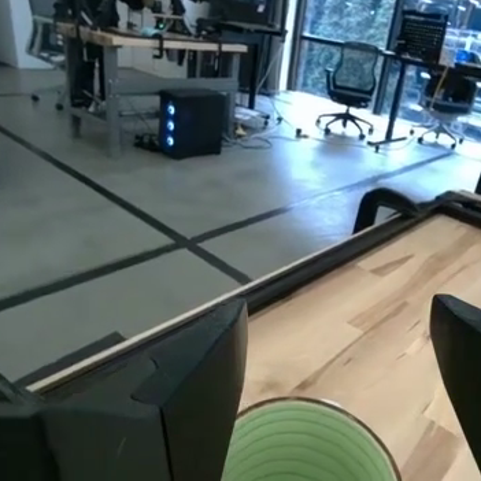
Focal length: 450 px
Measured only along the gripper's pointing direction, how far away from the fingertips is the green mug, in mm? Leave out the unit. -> 79
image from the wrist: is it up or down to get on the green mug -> down
